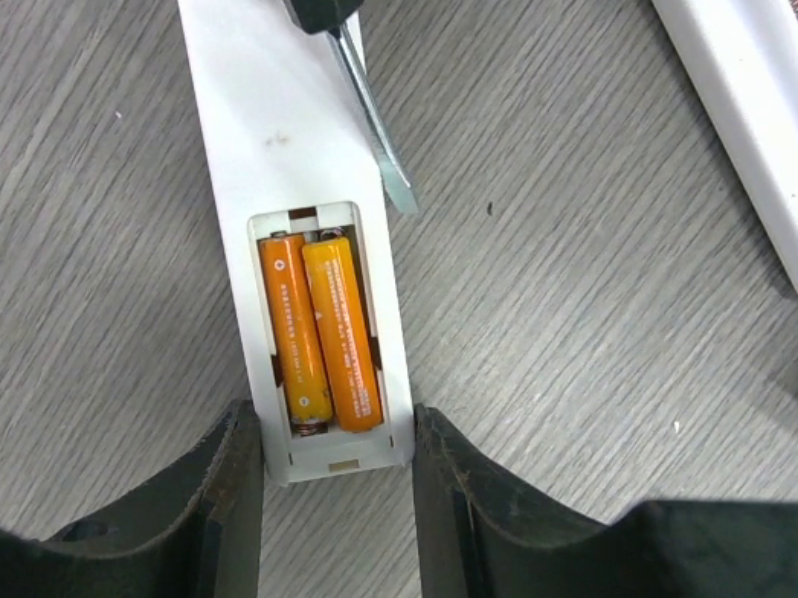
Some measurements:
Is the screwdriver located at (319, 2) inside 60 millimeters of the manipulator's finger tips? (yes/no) No.
